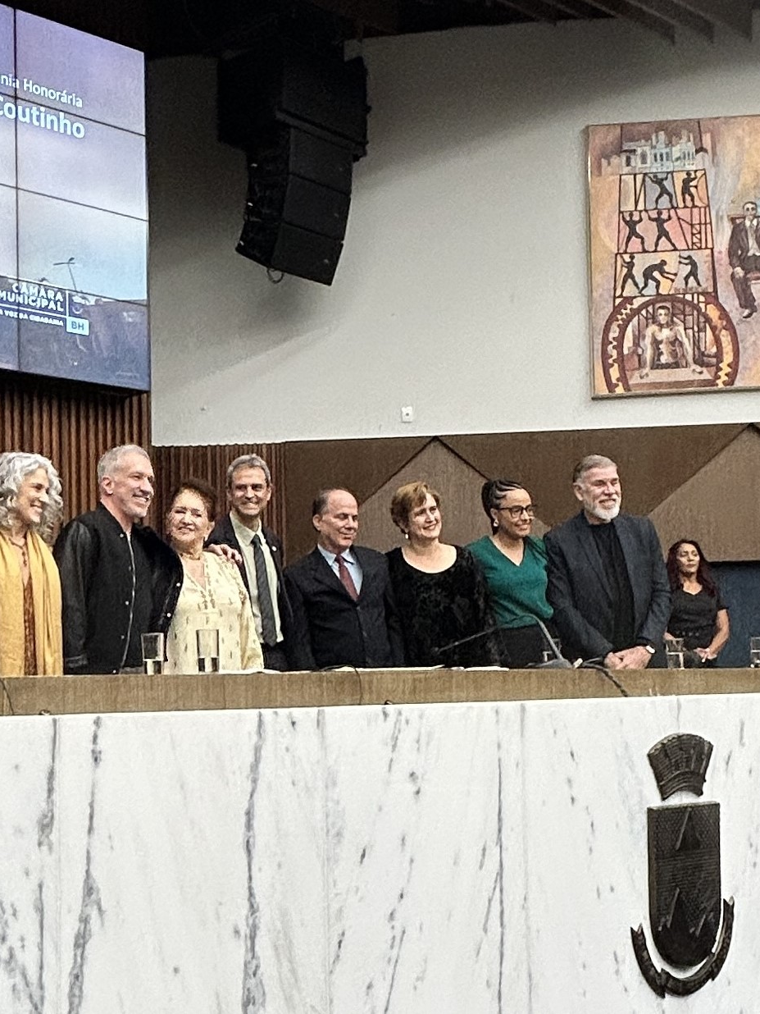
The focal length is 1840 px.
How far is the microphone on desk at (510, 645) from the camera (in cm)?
405.7
